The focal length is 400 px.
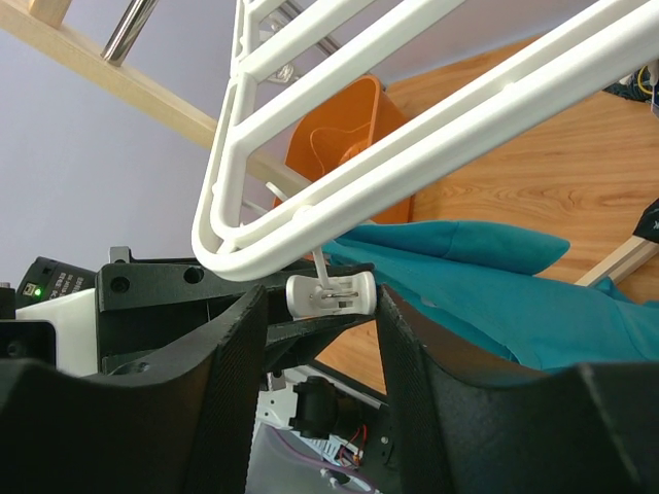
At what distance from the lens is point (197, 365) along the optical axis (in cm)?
7.8

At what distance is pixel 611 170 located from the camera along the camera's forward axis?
0.532 meters

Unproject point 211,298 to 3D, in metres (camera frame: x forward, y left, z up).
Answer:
(0.187, 0.053, -0.025)

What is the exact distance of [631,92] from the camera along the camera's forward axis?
0.548 meters

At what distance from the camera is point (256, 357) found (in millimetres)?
127

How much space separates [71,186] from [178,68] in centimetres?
29.8

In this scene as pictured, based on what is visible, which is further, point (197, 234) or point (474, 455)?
point (197, 234)

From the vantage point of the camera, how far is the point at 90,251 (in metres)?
0.688

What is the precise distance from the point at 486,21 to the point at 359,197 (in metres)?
0.812

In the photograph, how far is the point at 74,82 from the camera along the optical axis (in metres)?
0.660

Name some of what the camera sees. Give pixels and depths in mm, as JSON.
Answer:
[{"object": "basket", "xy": [350, 114], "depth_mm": 895}]

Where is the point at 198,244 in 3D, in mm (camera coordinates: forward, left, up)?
(156, 50, 0)

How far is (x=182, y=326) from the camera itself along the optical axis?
0.187 metres

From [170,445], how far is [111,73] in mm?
199

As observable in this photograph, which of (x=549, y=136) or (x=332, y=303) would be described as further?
(x=549, y=136)

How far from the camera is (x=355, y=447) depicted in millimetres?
652

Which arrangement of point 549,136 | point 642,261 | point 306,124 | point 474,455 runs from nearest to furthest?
point 474,455, point 642,261, point 549,136, point 306,124

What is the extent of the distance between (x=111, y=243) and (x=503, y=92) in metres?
0.744
